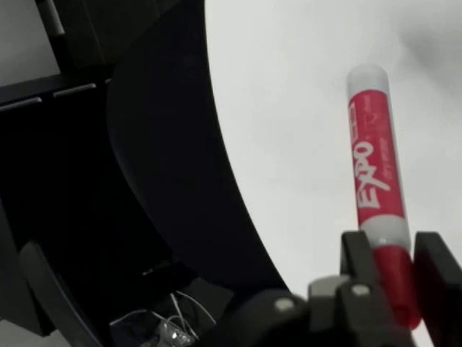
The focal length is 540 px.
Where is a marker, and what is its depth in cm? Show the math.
Position in the image: (376, 152)
Opposite edges: (355, 202), (402, 195)
Span in pixels = sqrt((402 - 355)**2 + (202 - 195)**2) = 48 px
True span ~ 1.6 cm
Distance from the camera = focal length * true span / span in pixels = 540 * 1.6 / 48 = 18.0 cm
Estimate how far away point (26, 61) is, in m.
1.377
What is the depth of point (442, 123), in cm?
32.1
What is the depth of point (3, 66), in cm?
132.9
